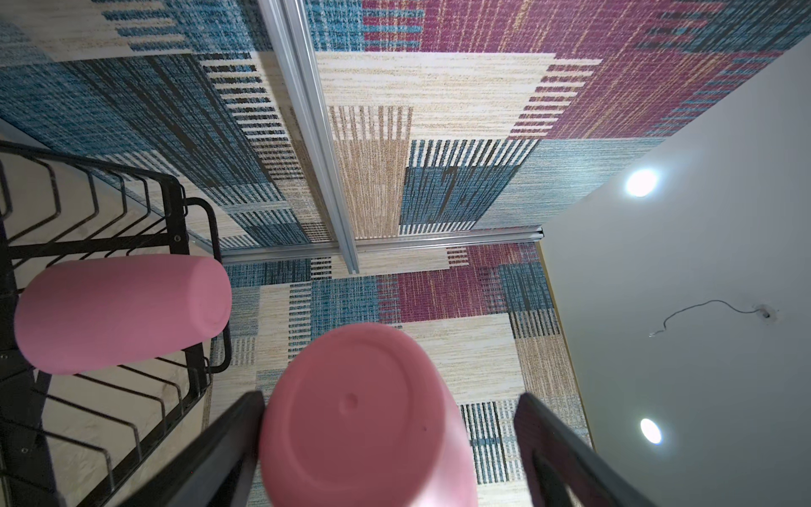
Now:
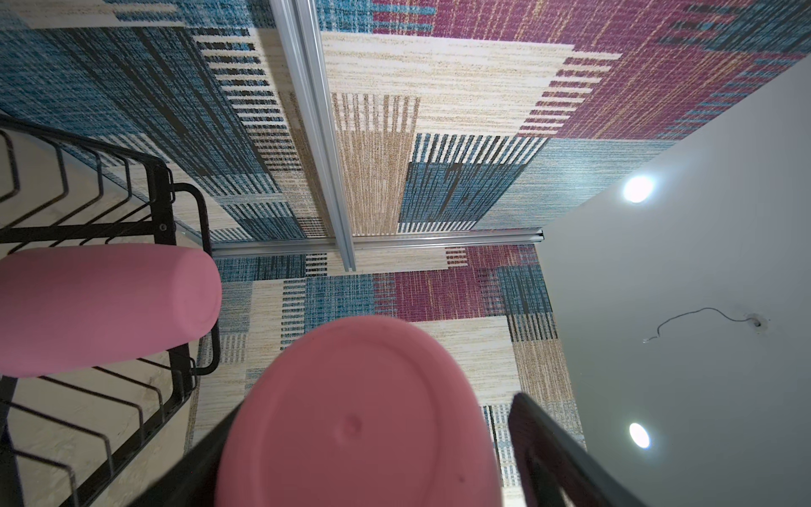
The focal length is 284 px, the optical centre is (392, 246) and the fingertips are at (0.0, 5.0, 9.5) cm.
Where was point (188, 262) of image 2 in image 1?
[201, 270]
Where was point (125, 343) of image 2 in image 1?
[149, 343]
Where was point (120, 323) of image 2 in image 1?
[144, 324]
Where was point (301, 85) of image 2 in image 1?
[299, 103]
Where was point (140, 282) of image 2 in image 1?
[160, 289]
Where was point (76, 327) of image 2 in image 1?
[108, 329]
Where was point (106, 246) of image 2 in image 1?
[128, 258]
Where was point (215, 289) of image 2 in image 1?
[226, 294]
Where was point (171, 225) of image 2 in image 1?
[184, 236]
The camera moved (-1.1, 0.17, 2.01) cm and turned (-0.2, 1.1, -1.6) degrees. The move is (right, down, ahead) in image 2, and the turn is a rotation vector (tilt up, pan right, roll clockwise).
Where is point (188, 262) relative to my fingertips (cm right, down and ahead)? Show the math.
Match in image 1: (201, 270)
Lens distortion: small
Without the rotation = (201, 270) rotated by (0.2, -1.1, 1.6) degrees = (192, 264)
Parallax in x = 192 − 188 = 4 px, too small to triangulate
Depth by eye ≈ 18.9 cm
Right of the camera = (x − centre x) × depth / focal length = (188 − 392) × 18.9 / 284 = -13.6 cm
Down from the camera = (y − centre y) × depth / focal length = (262 − 246) × 18.9 / 284 = 1.1 cm
From the fingertips = (right, down, depth) − fingertips = (-13.6, 1.1, 18.9) − (0.0, 5.0, 9.5) = (-13.6, -3.9, 9.4) cm
If I closed now, would that point be between the fingertips? no
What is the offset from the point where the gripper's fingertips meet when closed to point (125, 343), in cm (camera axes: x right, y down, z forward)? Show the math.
Match in image 1: (149, 343)
Lens distortion: small
Without the rotation = (149, 343) rotated by (0.2, -1.1, 1.6) degrees = (137, 337)
Parallax in x = 137 − 125 = 12 px
Pixels from centre = 137 − 392 = -255 px
Depth = (focal length × move right − pixels from centre × move ahead) / parallax = (284 × (-1.1) − (-255) × 2.01) / 12 = (-312.4 − (-512.55)) / 12 = 200.15 / 12 = 16.7 cm
Right of the camera ≈ -15.7 cm
Down from the camera ≈ 5.4 cm
From the fingertips = (right, down, depth) − fingertips = (-15.7, 5.4, 16.7) − (0.0, 5.0, 9.5) = (-15.7, 0.4, 7.2) cm
If I closed now, would that point be between the fingertips? no
